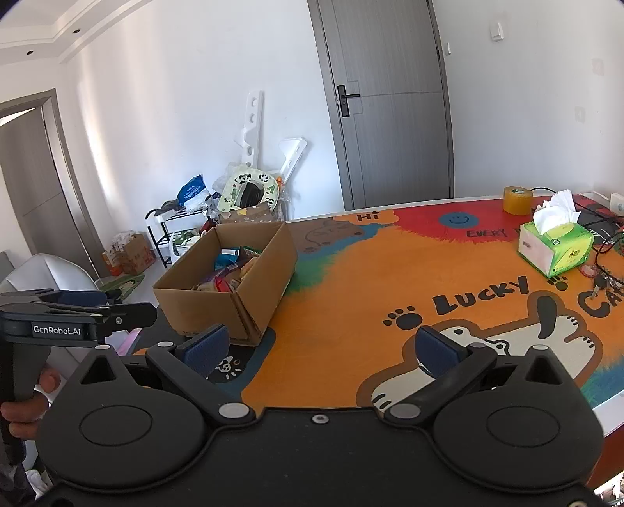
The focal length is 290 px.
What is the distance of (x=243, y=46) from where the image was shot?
161.3 cm

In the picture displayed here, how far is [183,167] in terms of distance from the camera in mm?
2081

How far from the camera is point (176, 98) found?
179.9 centimetres

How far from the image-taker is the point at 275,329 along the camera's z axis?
0.42m

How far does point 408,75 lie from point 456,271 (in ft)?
5.96

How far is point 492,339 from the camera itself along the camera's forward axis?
0.32m

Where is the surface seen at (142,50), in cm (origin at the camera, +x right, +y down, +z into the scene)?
(-141.3, -165.2, 156.4)

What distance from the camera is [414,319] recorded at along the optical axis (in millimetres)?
382

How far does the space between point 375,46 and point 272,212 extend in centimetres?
138.0

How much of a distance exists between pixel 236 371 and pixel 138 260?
8.228 ft

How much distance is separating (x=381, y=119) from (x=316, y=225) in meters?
1.51

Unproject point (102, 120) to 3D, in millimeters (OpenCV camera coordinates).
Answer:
(-1937, -1225, 1847)

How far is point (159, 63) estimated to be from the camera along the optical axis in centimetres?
163.9

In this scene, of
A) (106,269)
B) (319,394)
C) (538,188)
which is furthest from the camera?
(106,269)

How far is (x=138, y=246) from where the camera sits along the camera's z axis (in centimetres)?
232.3

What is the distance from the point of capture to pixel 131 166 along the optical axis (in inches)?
81.74

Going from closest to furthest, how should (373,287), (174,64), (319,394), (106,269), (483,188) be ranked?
(319,394) < (373,287) < (483,188) < (174,64) < (106,269)

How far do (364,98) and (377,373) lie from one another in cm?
193.3

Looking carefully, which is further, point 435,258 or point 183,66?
point 183,66

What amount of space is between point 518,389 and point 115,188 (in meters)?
2.96

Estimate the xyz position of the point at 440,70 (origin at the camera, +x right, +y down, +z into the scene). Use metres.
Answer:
(0.850, -1.321, 1.628)

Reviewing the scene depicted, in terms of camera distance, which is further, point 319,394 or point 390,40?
point 390,40
